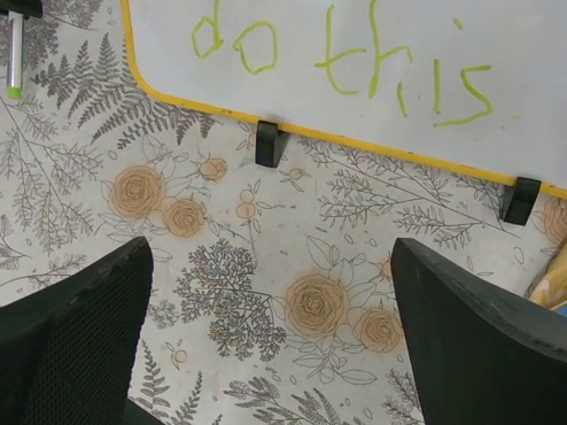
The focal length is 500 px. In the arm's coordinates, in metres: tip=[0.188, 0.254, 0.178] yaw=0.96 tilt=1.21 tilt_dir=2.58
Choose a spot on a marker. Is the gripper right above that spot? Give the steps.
Marker: at (20, 17)
Spot straight below the gripper: (313, 308)
Error right in the image: about -0.208 m
Error up in the image: about 0.207 m
Image right, in the arm's axes = (cos(yaw), sin(yaw)) = (cos(0.96), sin(0.96)) = (0.574, 0.819)
Image up, in the arm's axes = (-sin(yaw), cos(yaw)) = (-0.819, 0.574)
Move = error right * image right + error up * image up = -0.208 * (0.574, 0.819) + 0.207 * (-0.819, 0.574) = (-0.289, -0.052) m
Goal = tip + move = (0.188, 0.254) + (-0.289, -0.052) = (-0.101, 0.202) m
Distance to move = sqrt((-0.289)^2 + (-0.052)^2) = 0.294 m
Lined up (within 0.02 m)? 0.294 >= 0.02, so no
